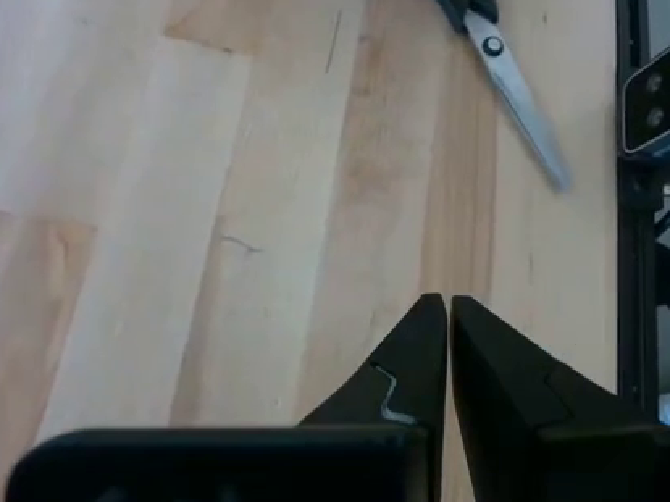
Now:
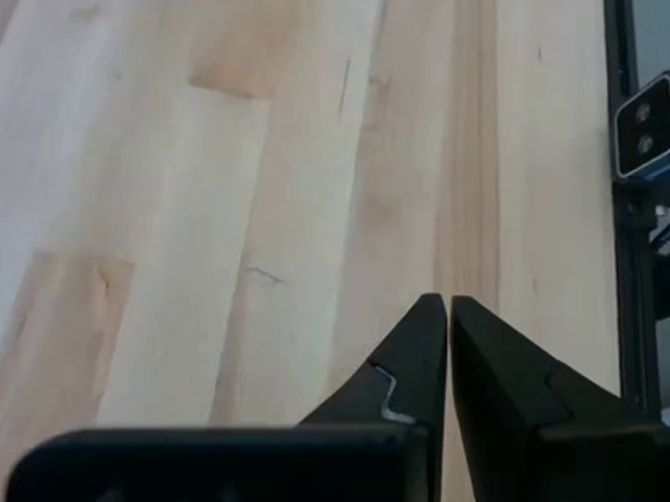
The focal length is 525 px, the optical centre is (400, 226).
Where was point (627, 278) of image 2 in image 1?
[628, 261]
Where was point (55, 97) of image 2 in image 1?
[14, 43]
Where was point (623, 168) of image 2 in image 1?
[630, 144]
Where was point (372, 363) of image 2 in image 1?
on the gripper
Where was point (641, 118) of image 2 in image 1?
[652, 89]
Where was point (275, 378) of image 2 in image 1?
[246, 355]
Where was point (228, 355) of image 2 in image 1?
[196, 329]
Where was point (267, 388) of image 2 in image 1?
[237, 365]
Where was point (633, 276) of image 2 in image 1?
[635, 259]
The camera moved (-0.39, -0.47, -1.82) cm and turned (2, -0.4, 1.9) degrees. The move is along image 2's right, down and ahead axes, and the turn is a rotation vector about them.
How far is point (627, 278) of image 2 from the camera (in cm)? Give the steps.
In image 1: (628, 261)
Lens distortion: small
Without the rotation = (628, 261) rotated by (-2, 0.4, -1.9) degrees = (634, 272)
Parallax in x = 634 - 627 = 7 px, too small to triangulate
Estimated depth ≈ 27.1 cm
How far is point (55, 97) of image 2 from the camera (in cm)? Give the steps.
In image 1: (14, 43)
Lens distortion: small
Without the rotation = (14, 43) rotated by (-2, 0.4, -1.9) degrees = (18, 77)
Parallax in x = 18 - 55 = -37 px
Pixels from centre = 18 - 400 = -382 px
Depth = (focal length * move right - pixels from centre * move ahead) / parallax = (525 * (-0.39) - (-382) * (-1.82)) / (-37) = (-204.75 - 695.24) / (-37) = -899.99 / (-37) = 24.3 cm
